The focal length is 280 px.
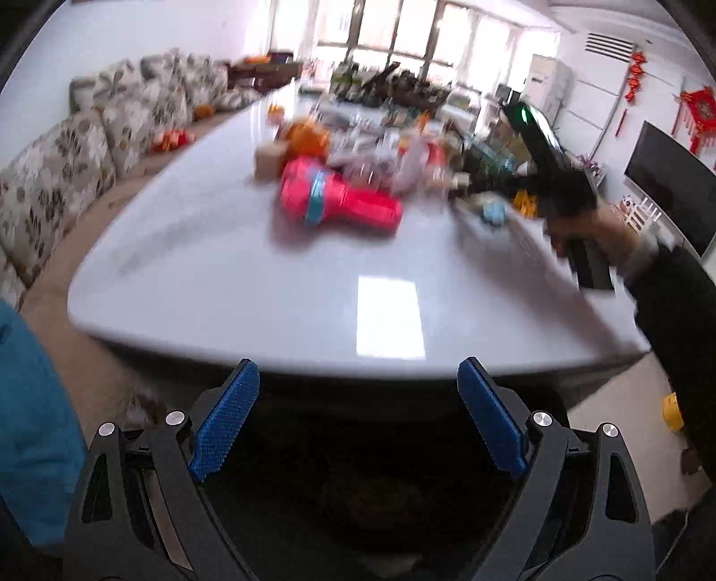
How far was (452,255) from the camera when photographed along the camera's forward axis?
241mm

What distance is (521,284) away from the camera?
0.233 metres

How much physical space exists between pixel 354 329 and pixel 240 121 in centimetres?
51.9

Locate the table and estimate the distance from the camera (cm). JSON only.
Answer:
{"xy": [224, 291], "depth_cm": 17.5}

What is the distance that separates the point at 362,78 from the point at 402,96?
18.4cm

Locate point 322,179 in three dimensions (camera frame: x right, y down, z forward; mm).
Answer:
(-33, -96, 223)

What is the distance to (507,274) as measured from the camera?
238 millimetres

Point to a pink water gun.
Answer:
(340,201)

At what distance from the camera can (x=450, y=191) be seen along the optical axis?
313mm

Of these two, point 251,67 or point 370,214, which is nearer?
point 370,214

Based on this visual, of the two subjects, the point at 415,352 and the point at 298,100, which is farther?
the point at 298,100

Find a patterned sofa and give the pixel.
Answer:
(67,170)

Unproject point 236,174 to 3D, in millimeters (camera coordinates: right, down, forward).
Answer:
(-151, -141, 288)

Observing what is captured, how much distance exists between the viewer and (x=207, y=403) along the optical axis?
7.6 cm

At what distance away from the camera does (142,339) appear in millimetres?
137

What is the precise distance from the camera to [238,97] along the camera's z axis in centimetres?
169.2

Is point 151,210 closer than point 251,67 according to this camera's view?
Yes

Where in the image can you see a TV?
(671, 188)

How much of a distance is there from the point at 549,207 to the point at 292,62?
3.277 m

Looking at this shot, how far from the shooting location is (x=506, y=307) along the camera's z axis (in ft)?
0.683

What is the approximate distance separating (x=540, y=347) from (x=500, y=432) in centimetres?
15.4
